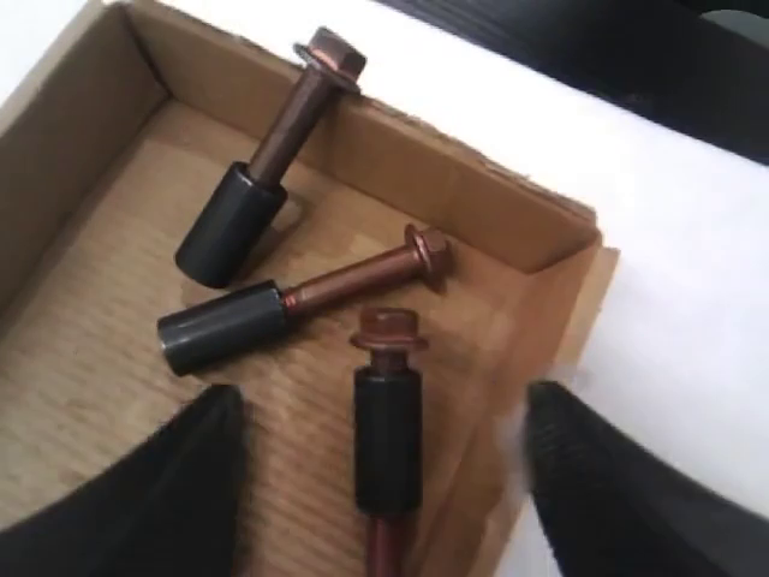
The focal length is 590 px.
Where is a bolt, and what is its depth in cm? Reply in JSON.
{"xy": [334, 63], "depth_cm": 14.9}
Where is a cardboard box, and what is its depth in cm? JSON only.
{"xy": [132, 119], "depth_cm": 18.9}
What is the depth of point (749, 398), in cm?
18.5
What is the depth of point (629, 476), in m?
0.08
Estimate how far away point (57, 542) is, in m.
0.07
